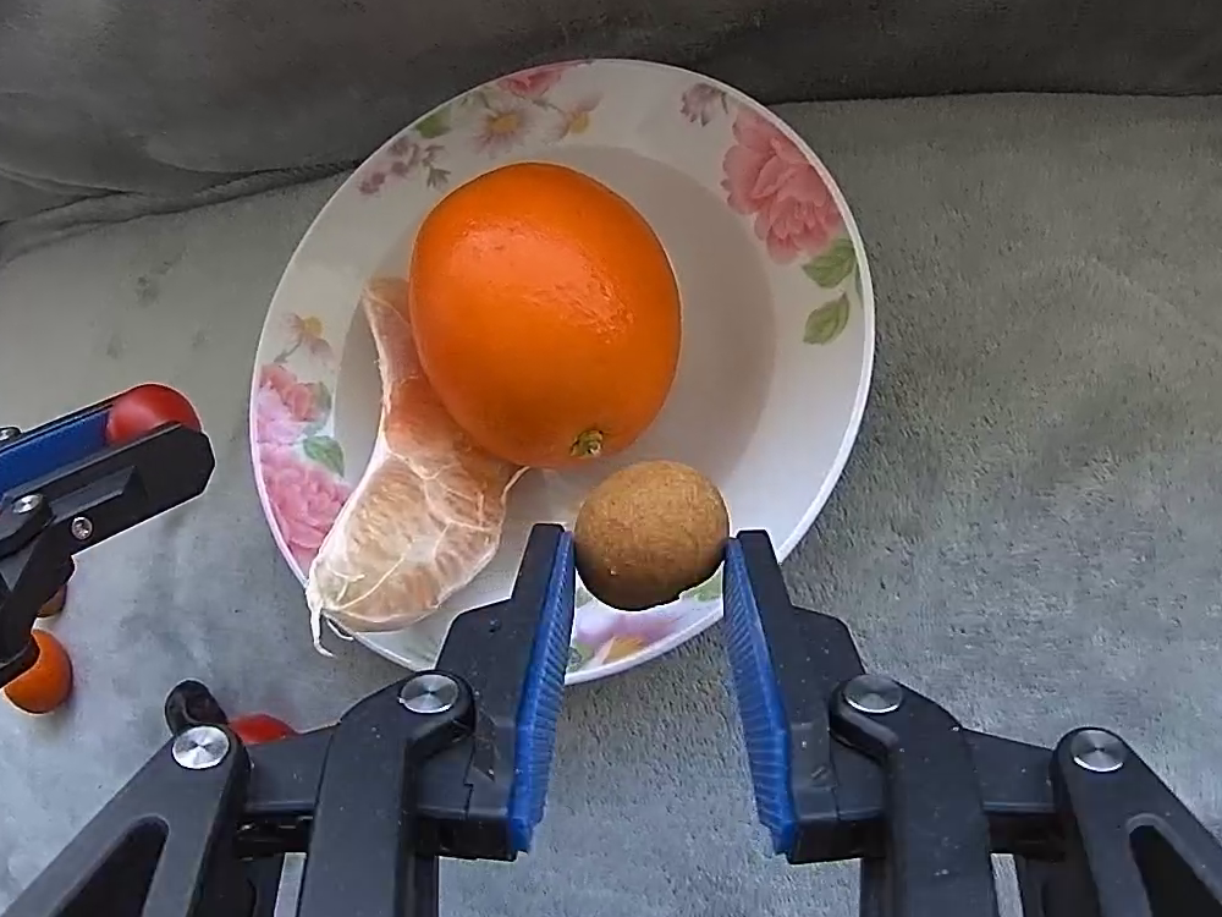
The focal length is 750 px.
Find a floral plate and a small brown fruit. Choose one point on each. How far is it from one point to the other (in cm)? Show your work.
Floral plate: at (768, 401), depth ≈ 17.9 cm
Small brown fruit: at (651, 534), depth ≈ 11.8 cm
Offset in the image plane ≈ 3.4 cm
Depth offset = 17.9 − 11.8 = 6.1 cm
Straight-line distance = √(offset in the image plane² + depth offset²) = √(3.4² + 6.1²) = 7.0 cm
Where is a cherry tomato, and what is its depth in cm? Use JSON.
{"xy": [40, 688], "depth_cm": 21.1}
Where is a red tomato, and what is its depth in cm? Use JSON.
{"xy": [143, 407], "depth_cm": 15.1}
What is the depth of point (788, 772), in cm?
6.7
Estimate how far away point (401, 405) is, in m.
0.183
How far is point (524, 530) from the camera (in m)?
0.190
